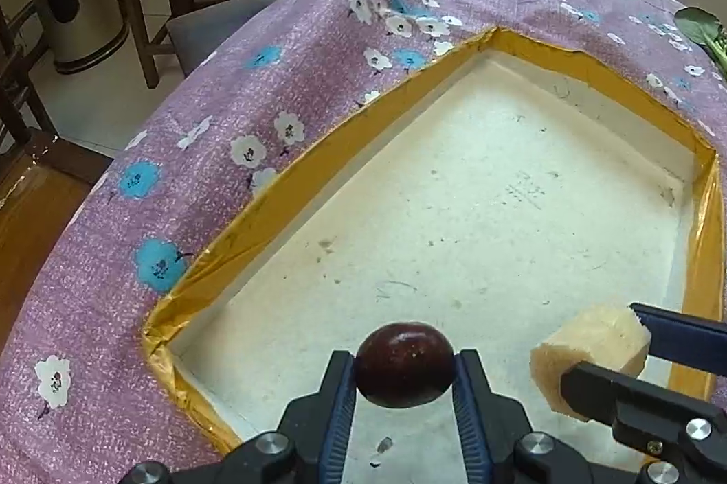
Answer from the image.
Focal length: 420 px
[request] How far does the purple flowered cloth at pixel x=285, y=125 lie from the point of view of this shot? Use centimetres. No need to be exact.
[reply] Its depth is about 21 cm.
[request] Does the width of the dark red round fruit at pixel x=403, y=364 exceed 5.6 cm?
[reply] no
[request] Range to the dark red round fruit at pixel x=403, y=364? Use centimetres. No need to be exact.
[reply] 11 cm from the camera.
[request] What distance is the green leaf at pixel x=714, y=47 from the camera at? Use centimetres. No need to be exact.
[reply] The camera is 41 cm from the green leaf at pixel x=714, y=47.
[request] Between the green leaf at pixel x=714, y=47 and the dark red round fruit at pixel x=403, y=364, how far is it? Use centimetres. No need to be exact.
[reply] approx 61 cm
